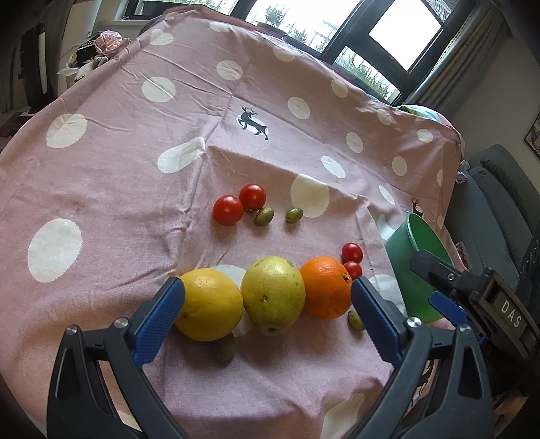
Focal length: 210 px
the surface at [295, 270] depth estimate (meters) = 0.158
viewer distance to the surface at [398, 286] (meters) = 0.235
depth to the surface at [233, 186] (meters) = 0.247
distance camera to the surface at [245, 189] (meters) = 0.235
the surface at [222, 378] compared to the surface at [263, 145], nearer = surface at [222, 378]
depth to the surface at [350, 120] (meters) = 0.542
